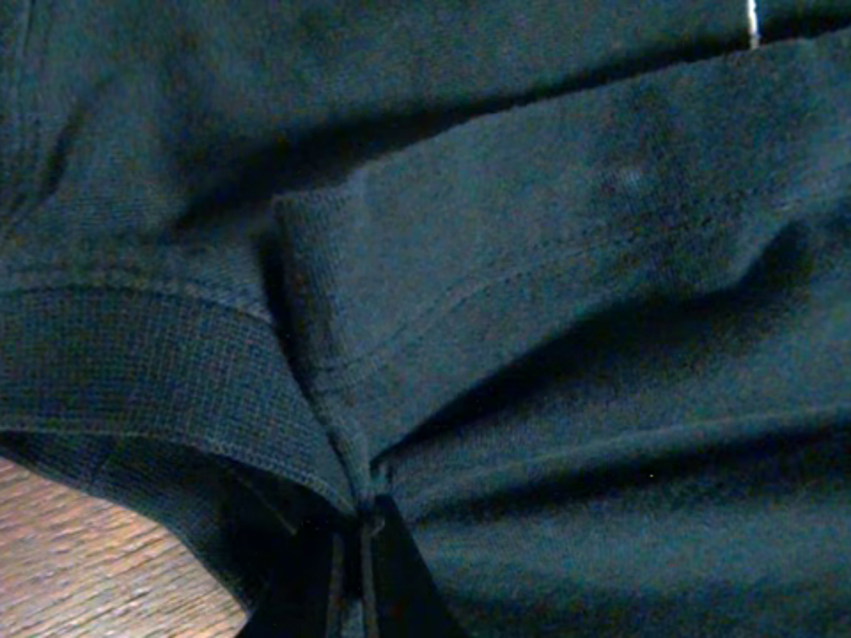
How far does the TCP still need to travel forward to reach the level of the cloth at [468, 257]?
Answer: 2.8 centimetres along the approach axis.
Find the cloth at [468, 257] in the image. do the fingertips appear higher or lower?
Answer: In the image, the fingertips appear lower than the cloth at [468, 257].
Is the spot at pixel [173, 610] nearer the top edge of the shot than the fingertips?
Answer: No.
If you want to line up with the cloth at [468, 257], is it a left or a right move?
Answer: Confirmed: right.
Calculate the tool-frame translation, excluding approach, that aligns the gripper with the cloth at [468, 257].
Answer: You'd move 2.1 centimetres right and 3.6 centimetres up.
